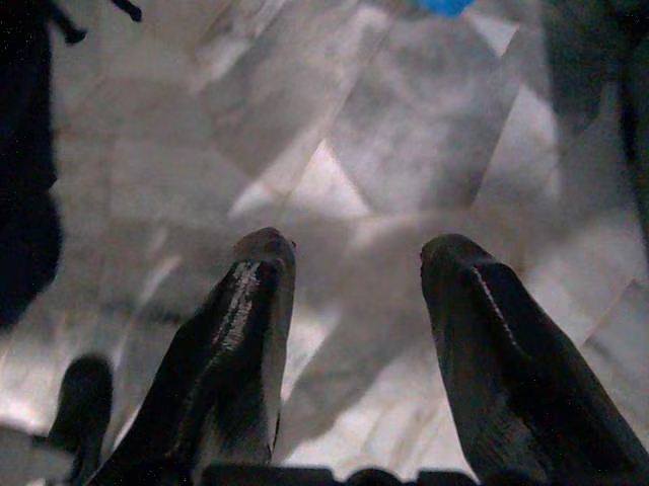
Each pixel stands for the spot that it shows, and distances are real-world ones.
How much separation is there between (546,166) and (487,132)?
14.3cm

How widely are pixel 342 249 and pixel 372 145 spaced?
0.213 m

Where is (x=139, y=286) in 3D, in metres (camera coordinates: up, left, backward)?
(-0.077, 0.292, -0.644)

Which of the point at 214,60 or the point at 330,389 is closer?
the point at 330,389

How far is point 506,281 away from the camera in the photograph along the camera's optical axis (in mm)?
72

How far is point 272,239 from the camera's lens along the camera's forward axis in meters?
0.092

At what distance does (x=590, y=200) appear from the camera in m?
0.841

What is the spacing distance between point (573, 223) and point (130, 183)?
2.768 ft

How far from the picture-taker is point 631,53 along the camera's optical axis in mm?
872

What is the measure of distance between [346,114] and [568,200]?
0.486m

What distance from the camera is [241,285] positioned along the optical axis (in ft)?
0.224

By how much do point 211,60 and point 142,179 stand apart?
0.894 feet

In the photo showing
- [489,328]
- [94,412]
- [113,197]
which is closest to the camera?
[489,328]

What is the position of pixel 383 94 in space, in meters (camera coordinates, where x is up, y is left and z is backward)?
(0.282, -0.116, -0.807)

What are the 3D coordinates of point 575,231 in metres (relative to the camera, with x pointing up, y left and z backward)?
(0.012, -0.503, -0.819)

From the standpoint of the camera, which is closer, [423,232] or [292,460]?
[292,460]

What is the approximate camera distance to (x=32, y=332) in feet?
1.983

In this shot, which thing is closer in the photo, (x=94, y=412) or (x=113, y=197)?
(x=94, y=412)

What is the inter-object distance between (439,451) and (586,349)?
1.090 ft

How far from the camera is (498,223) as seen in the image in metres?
0.781

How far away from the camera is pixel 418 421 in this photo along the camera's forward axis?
651 mm

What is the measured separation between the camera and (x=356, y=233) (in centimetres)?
72.0

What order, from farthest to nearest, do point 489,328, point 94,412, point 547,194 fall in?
point 547,194 > point 94,412 > point 489,328
